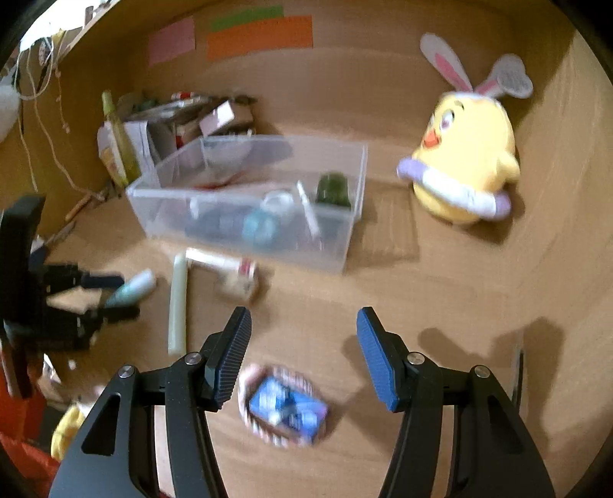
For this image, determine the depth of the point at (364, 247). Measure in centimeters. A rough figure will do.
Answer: 25 cm
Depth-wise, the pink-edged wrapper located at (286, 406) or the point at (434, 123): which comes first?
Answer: the pink-edged wrapper located at (286, 406)
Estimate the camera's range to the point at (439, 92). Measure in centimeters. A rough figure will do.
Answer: 26 cm
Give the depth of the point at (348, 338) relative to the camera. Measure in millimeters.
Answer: 179 mm
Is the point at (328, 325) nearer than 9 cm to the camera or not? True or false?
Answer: false
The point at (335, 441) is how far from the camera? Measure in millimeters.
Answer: 121 mm
